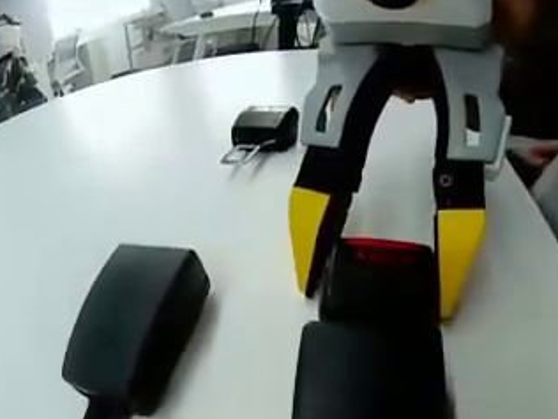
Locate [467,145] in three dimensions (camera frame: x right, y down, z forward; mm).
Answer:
(80, -31, 148)

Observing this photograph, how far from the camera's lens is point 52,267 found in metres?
0.225

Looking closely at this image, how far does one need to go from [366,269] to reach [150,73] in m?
0.680

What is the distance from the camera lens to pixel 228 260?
0.669 feet

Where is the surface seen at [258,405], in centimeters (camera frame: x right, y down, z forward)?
(-1.1, 7.6, 13.3)

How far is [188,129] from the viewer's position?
372 millimetres

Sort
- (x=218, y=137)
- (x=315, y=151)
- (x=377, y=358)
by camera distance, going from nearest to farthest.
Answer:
1. (x=377, y=358)
2. (x=315, y=151)
3. (x=218, y=137)

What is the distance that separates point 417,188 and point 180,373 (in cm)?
18.7

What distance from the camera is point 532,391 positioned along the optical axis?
0.117 meters

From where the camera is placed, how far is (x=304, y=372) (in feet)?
0.356

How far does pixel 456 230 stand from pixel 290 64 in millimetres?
488

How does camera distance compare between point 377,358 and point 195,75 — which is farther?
point 195,75

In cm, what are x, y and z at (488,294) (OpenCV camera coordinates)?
(10.4, 4.0, 16.3)

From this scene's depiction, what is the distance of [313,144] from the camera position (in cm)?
18.1

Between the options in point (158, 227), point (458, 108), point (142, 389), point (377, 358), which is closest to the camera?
point (377, 358)

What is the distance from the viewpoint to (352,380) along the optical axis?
0.101 meters

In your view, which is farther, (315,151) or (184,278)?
(315,151)

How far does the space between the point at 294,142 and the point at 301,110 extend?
8.5 centimetres

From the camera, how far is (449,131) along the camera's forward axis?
0.504 feet

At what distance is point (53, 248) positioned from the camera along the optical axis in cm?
24.4

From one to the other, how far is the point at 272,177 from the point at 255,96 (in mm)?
200

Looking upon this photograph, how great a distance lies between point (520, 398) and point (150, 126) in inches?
16.32

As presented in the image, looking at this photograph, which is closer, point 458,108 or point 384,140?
point 458,108
